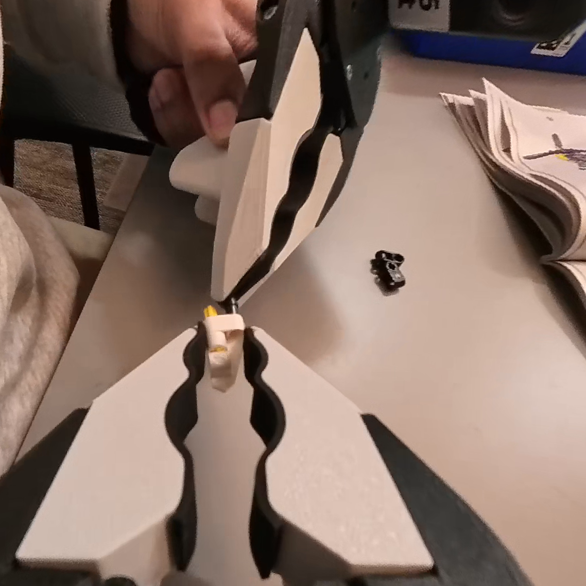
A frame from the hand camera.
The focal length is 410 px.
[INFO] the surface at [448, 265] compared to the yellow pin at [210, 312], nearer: yellow pin at [210, 312]
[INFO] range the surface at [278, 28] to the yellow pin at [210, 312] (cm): 10
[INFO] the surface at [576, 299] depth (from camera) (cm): 30
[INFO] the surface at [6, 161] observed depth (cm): 36
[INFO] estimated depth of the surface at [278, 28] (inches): 6
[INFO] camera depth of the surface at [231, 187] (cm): 16
